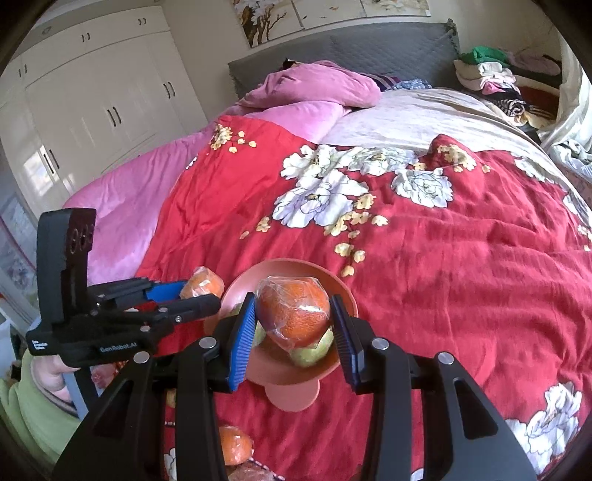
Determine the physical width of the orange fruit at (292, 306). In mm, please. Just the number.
35

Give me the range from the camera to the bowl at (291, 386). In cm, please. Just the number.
16.4

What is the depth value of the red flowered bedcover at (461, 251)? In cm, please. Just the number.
20.8

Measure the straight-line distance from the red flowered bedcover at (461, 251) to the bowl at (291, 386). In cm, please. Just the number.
22.8

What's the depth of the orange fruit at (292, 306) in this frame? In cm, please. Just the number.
10.0

